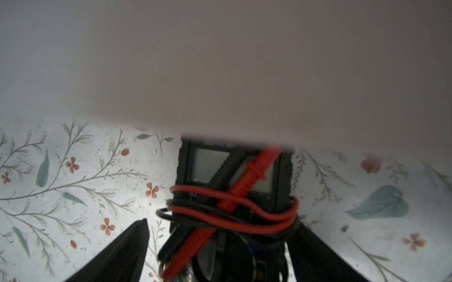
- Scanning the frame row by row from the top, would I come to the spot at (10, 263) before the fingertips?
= no
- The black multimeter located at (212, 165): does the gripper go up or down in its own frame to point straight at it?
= up
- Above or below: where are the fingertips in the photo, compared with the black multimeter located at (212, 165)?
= below
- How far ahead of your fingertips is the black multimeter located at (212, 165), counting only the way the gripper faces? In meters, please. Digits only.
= 0.007
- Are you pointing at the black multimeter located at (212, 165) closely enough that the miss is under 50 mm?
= yes
